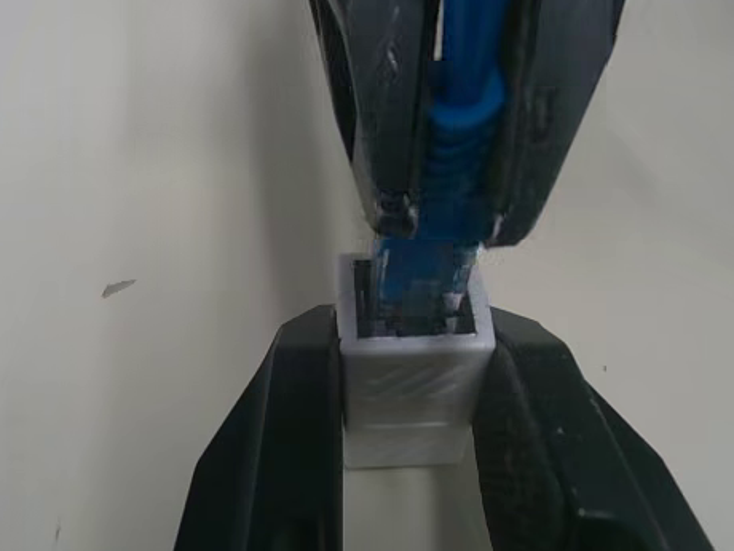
The real-world distance between the white coupler at <415, 369> and pixel <398, 257> is approximately 1.8 cm.
When the white coupler at <415, 369> and pixel <214, 334> are compared by camera distance, the farther is pixel <214, 334>.
The direct distance between pixel <211, 511> and pixel <118, 436> works out to 5.0 cm.
From the camera, pixel <144, 264> is more distant than pixel <211, 511> by 6.0 cm.
